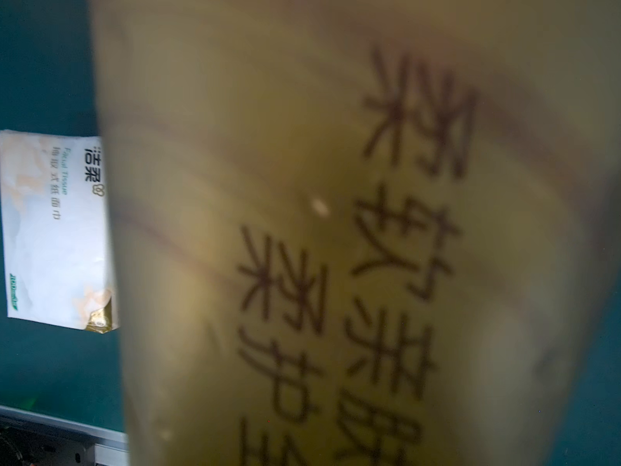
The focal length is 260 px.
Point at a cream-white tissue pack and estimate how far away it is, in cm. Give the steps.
Location: (59, 280)
Edge pixels: (52, 135), (63, 326)
Apparent span = sqrt((63 - 52)**2 + (326 - 135)**2) = 191 px
Real span ~ 13.2 cm
Depth = focal length * real span / apparent span = 260 * 13.2 / 191 = 18.0 cm
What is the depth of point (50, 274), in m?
0.20
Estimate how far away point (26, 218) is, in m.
0.19
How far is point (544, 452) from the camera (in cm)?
20.5
